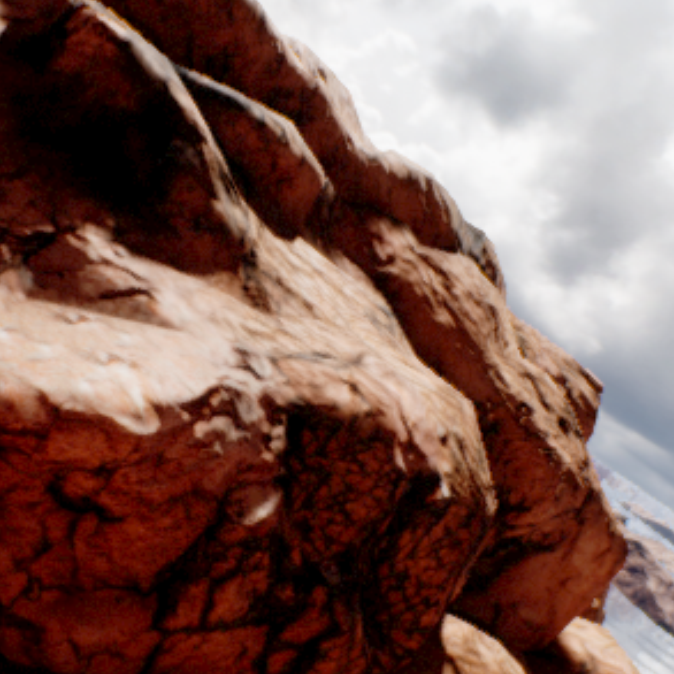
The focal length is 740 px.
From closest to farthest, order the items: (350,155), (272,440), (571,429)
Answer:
(272,440), (350,155), (571,429)

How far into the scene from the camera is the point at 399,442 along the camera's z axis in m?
19.0

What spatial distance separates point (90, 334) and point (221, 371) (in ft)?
10.3

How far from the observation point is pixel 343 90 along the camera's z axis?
1653 inches

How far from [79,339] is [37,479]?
11.4ft

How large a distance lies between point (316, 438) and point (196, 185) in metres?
8.44

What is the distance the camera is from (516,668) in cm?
2691

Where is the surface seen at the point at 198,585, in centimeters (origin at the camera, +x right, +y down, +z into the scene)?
(-307, 547, 1571)

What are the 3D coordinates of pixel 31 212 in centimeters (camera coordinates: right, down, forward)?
(-763, -307, 1769)

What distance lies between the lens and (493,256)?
40360 millimetres

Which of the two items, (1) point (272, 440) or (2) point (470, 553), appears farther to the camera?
(2) point (470, 553)

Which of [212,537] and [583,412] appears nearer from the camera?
[212,537]

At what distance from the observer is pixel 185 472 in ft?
49.4

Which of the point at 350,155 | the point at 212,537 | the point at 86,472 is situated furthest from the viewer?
the point at 350,155

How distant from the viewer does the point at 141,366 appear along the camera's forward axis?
15385 millimetres

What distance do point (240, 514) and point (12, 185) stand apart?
32.7 feet

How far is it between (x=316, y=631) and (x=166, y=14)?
20947mm

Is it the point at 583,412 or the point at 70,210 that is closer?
the point at 70,210

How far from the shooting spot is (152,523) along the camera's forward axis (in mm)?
14911

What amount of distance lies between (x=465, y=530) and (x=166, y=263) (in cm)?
1102

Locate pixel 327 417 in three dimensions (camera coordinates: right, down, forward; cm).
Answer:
(-30, 203, 1830)

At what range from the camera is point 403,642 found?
20.8 meters

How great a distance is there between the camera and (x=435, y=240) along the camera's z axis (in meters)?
34.7
